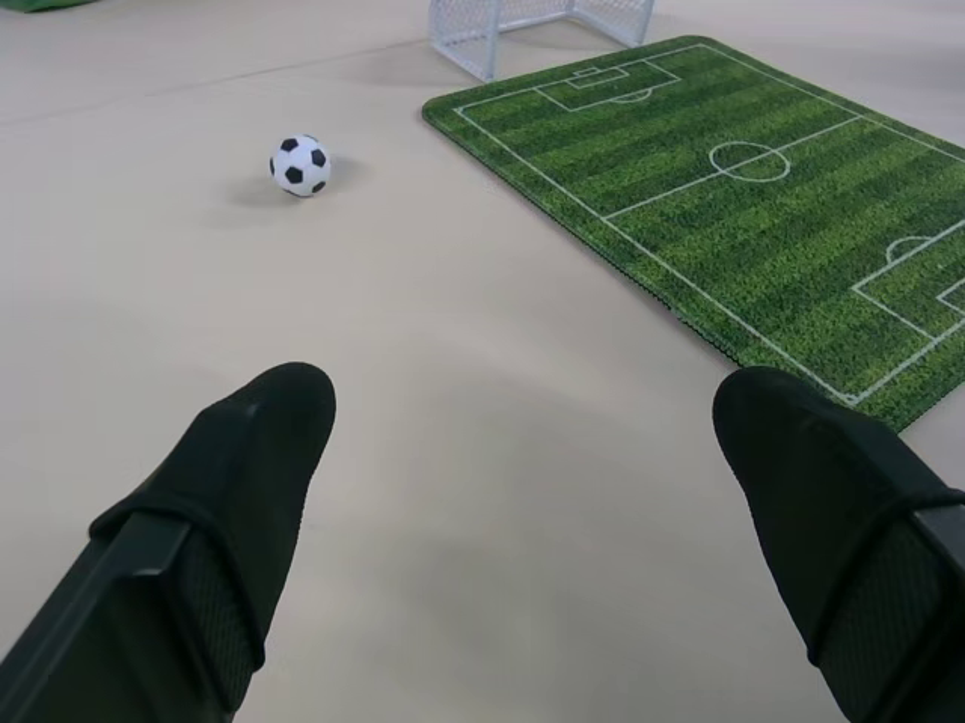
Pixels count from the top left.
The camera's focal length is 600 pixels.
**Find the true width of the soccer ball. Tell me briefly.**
Close to 0.9 inches.

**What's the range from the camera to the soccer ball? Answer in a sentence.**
I'd say 9.2 inches.

